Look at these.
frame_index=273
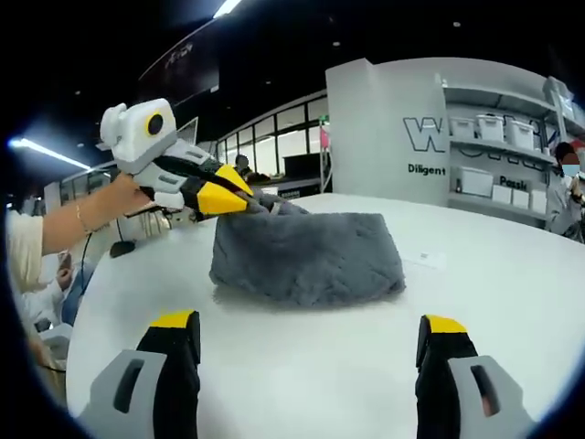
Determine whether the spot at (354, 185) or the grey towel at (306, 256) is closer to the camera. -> The grey towel at (306, 256) is closer to the camera.
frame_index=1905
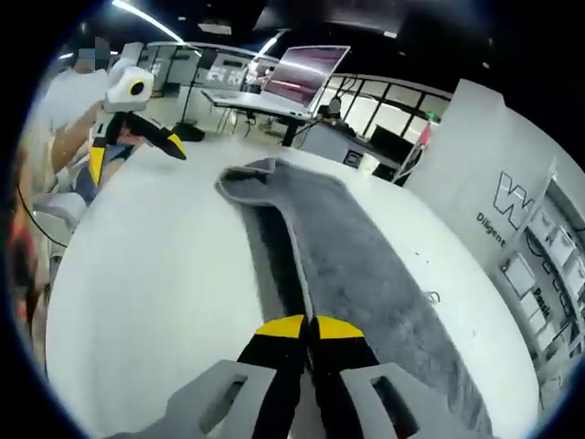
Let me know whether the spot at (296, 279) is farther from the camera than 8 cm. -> yes
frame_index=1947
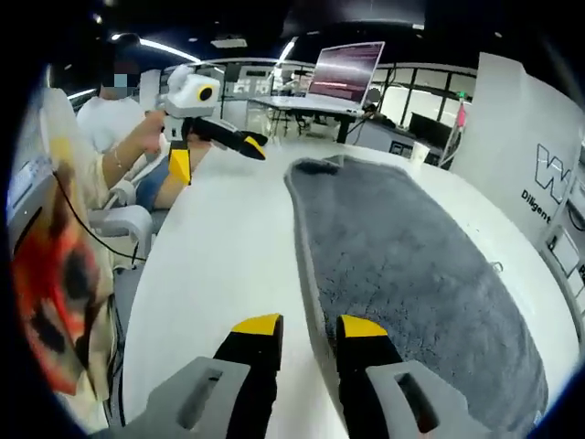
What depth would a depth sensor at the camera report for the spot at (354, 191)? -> Maybe 31 cm.
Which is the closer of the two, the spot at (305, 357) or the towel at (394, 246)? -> It's the spot at (305, 357).
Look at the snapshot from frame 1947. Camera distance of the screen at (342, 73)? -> The depth is 46 cm.
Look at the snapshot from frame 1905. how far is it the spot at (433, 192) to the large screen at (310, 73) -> approx 245 cm
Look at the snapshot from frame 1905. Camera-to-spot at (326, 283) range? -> It's roughly 20 cm from the lens.
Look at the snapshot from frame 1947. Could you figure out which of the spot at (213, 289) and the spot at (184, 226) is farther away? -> My answer is the spot at (184, 226).
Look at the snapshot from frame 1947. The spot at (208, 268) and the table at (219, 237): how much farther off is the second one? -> About 3 cm.
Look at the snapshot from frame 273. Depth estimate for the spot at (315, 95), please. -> Looks like 320 cm.
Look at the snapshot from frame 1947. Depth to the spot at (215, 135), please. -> Around 27 cm.
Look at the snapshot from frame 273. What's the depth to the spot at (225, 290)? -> Approximately 26 cm.
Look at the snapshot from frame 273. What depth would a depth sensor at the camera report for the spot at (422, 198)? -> 217 cm from the camera.
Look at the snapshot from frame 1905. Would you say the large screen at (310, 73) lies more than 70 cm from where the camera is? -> no
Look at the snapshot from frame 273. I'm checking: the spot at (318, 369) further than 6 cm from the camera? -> yes
